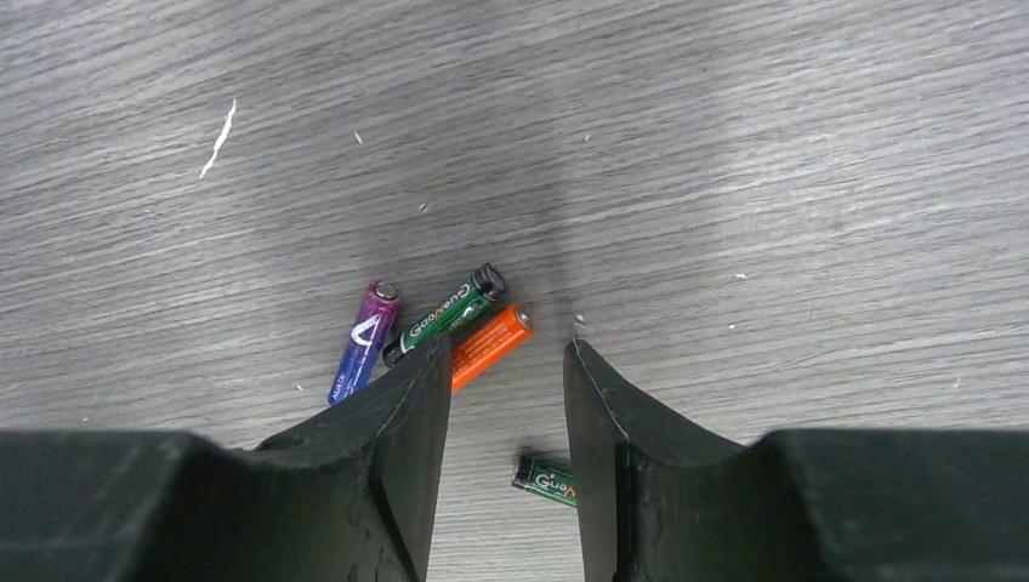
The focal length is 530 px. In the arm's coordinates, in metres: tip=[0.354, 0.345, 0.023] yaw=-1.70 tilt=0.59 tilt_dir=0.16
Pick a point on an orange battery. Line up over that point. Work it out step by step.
Orange battery: pixel (509, 330)
Where the gripper would land: (506, 351)
Error right in the picture ≈ 0.001 m
Error up in the picture ≈ 0.007 m
Picture right, in the arm's axes = (cos(yaw), sin(yaw)) = (cos(-1.70), sin(-1.70)) = (-0.129, -0.992)
Picture up, in the arm's axes = (-sin(yaw), cos(yaw)) = (0.992, -0.129)
Move = error right × picture right + error up × picture up = 0.001 × (-0.129, -0.992) + 0.007 × (0.992, -0.129) = (0.007, -0.002) m
New position = tip + move = (0.354, 0.345) + (0.007, -0.002) = (0.361, 0.343) m
Length of the move = √(0.007² + (-0.002)²) = 0.007 m
Lined up already (within 0.02 m)? 0.007 < 0.02, so yes
